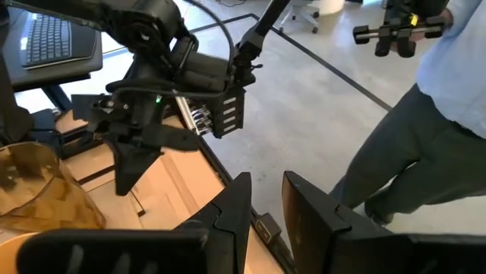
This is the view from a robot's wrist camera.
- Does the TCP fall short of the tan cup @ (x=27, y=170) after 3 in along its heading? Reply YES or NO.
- YES
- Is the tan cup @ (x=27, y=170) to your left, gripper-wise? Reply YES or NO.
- YES
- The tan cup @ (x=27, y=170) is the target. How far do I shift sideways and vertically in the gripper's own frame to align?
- 11.3 in to the left, 3.4 in down
